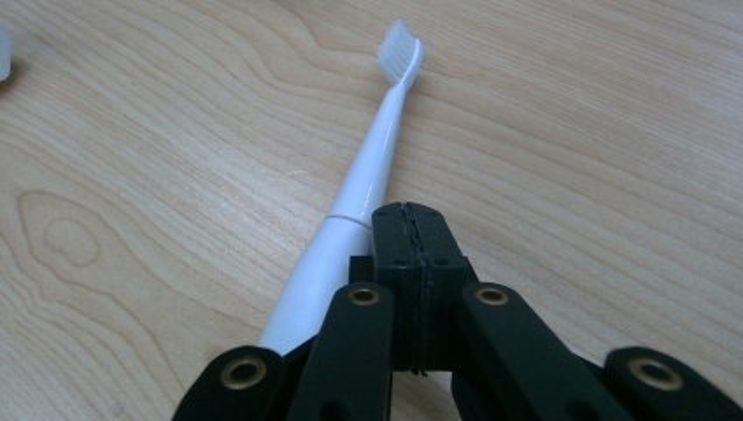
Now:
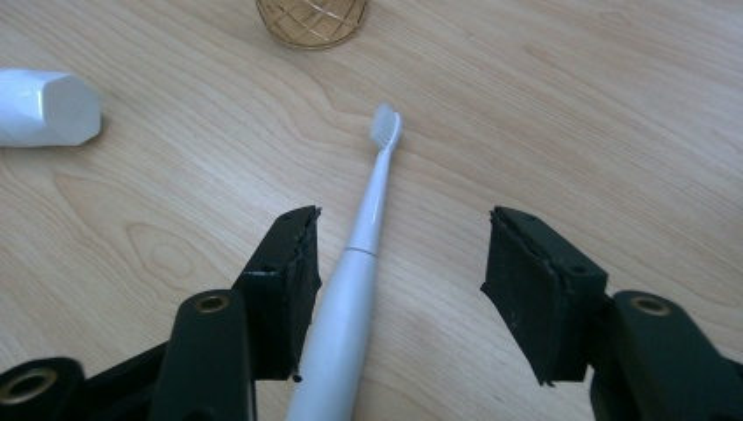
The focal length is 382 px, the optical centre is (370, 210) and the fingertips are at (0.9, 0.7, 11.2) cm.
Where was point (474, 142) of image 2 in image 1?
[515, 82]
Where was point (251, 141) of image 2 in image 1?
[206, 87]
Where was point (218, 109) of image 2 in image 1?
[168, 51]
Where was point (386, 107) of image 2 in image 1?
[400, 27]
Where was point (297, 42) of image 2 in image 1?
out of view
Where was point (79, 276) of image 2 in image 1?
out of view
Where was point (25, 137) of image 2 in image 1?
out of view
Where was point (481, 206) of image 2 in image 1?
[528, 163]
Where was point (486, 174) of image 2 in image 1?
[535, 122]
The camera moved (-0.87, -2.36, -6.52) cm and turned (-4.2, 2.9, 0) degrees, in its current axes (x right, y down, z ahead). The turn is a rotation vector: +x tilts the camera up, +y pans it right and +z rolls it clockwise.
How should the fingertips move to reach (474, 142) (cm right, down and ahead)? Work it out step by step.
In image 1: (515, 82)
Lens distortion: small
Corrected for the turn = (515, 82) rotated by (4.2, -2.9, 0) degrees = (497, 53)
Parallax in y = 53 - 142 = -89 px
Pixels from centre = 53 - 210 = -157 px
Depth = (focal length × move down - pixels from centre × move ahead) / parallax = (382 × (-2.36) - (-157) × (-6.52)) / (-89) = (-901.52 - 1023.64) / (-89) = -1925.16 / (-89) = 21.6 cm
Right of the camera = (x - centre x) × depth / focal length = (474 - 370) × 21.6 / 382 = 5.9 cm
Down from the camera = (y - centre y) × depth / focal length = (142 - 210) × 21.6 / 382 = -3.8 cm
From the fingertips = (right, down, depth) - fingertips = (5.9, -3.8, 21.6) - (0.9, 0.7, 11.2) = (5.0, -4.5, 10.4) cm
If I closed now, would that point be between the fingertips? no
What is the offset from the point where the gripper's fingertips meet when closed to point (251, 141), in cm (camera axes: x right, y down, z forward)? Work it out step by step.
In image 1: (206, 87)
Lens distortion: small
Corrected for the turn = (206, 87) rotated by (4.2, -2.9, 0) degrees = (178, 52)
Parallax in y = 52 - 141 = -89 px
Pixels from centre = 52 - 210 = -158 px
Depth = (focal length × move down - pixels from centre × move ahead) / parallax = (382 × (-2.36) - (-158) × (-6.52)) / (-89) = (-901.52 - 1030.16) / (-89) = -1931.68 / (-89) = 21.7 cm
Right of the camera = (x - centre x) × depth / focal length = (251 - 370) × 21.7 / 382 = -6.8 cm
Down from the camera = (y - centre y) × depth / focal length = (141 - 210) × 21.7 / 382 = -3.9 cm
From the fingertips = (right, down, depth) - fingertips = (-6.8, -3.9, 21.7) - (0.9, 0.7, 11.2) = (-7.7, -4.6, 10.5) cm
If I closed now, would that point be between the fingertips? no
